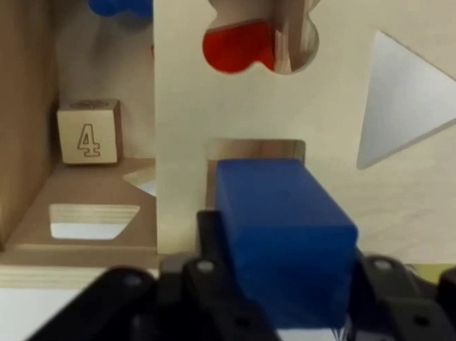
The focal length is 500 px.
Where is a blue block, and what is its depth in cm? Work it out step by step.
Pixel: (283, 234)
Endpoints: (228, 243), (356, 243)
Apparent span = 356 - 228 = 128 px
Real span ~ 3.2 cm
Depth = focal length * real span / apparent span = 500 * 3.2 / 128 = 12.5 cm
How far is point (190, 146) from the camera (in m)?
0.175
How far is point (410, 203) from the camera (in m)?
0.180
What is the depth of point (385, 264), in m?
0.127
